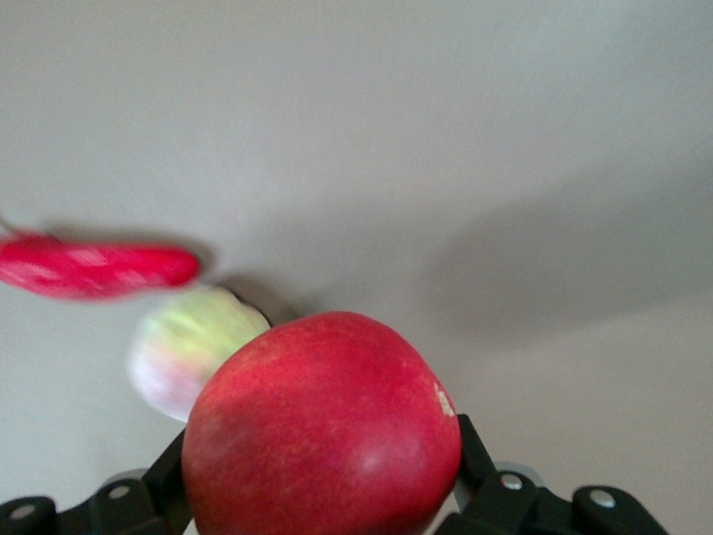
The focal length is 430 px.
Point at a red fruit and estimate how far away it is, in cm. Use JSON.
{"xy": [323, 431], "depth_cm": 10.4}
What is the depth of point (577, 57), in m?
0.19
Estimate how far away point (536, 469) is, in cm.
26.4
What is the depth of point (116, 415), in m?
0.33
